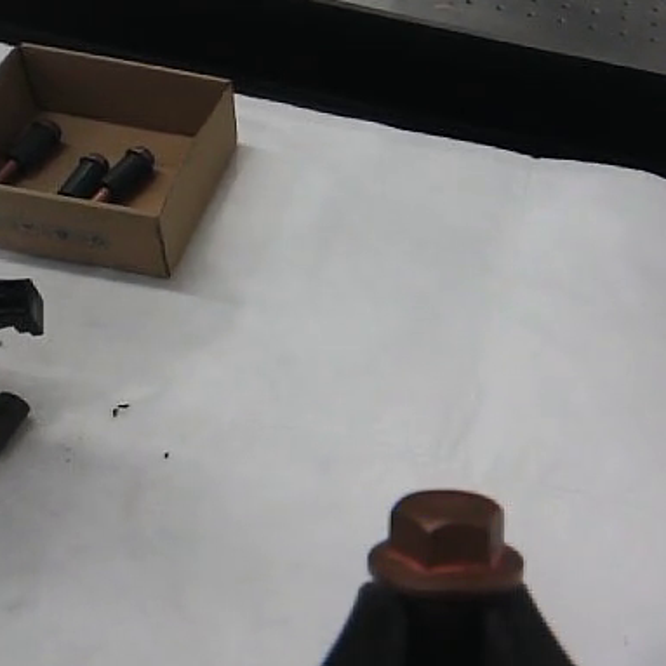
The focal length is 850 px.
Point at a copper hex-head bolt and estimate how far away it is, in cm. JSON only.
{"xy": [442, 548], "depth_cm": 10.3}
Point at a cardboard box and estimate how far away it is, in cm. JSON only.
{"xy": [110, 105], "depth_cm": 60.0}
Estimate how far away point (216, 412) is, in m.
0.472
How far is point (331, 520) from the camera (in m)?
0.439
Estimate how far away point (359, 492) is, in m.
0.450
